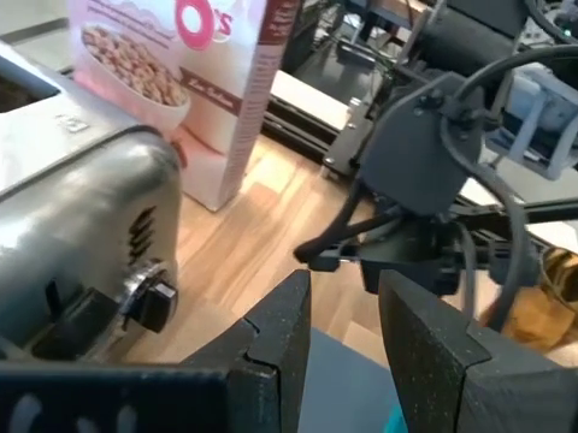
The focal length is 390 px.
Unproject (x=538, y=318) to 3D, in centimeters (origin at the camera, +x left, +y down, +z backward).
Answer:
(-23.1, 9.4, -34.2)

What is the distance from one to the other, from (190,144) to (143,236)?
0.581ft

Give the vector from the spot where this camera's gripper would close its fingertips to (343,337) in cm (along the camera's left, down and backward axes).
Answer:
(-3.6, 9.6, -26.2)

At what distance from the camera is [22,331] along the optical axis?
16.3cm

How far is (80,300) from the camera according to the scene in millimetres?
188

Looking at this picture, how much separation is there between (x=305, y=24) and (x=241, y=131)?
1.733 meters

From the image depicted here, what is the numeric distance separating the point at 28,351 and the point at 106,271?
49mm

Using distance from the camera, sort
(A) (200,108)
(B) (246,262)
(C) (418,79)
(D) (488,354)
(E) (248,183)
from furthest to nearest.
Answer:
(E) (248,183), (B) (246,262), (A) (200,108), (C) (418,79), (D) (488,354)

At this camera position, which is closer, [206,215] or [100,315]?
[100,315]

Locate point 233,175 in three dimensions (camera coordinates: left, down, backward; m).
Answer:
(0.056, -0.042, -0.402)

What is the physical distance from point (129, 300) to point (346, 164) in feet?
1.136

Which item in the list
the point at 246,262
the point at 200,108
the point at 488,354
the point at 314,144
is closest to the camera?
the point at 488,354

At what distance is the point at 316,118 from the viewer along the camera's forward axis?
582mm

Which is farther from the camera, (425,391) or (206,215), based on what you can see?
(206,215)

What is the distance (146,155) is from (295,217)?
270mm

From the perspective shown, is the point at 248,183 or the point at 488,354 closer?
the point at 488,354

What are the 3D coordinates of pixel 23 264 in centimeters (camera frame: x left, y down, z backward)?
(10.0, 1.8, -15.3)

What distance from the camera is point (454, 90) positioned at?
20.1 cm

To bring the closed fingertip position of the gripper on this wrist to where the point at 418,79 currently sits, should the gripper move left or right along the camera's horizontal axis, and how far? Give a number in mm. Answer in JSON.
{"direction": "right", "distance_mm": 66}

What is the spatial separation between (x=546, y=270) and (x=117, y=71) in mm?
464

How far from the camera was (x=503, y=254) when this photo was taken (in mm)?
269

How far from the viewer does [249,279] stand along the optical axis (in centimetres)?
38.6

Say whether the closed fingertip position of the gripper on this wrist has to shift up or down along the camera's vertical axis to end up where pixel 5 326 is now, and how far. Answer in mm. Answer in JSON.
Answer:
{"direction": "down", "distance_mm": 22}

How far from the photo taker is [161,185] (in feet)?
0.710

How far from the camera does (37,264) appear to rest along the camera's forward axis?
6.23 inches

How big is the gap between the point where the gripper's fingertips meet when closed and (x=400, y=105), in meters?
0.132

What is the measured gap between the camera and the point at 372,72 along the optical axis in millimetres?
2351
